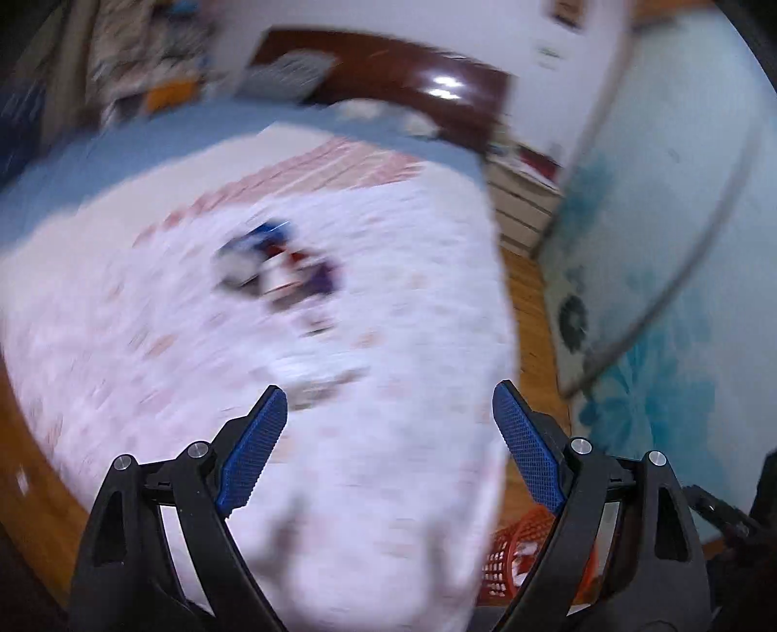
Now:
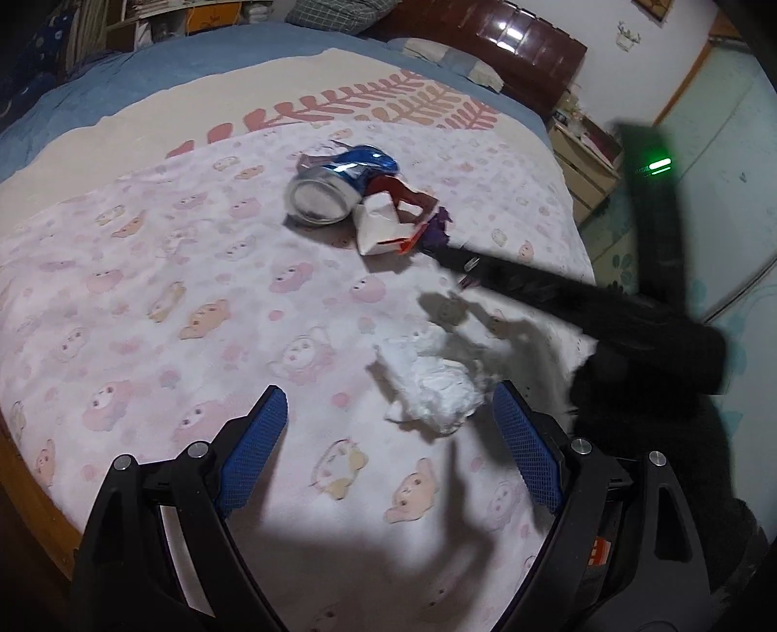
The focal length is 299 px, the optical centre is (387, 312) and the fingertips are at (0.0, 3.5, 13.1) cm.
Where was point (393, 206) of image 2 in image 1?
[286, 263]
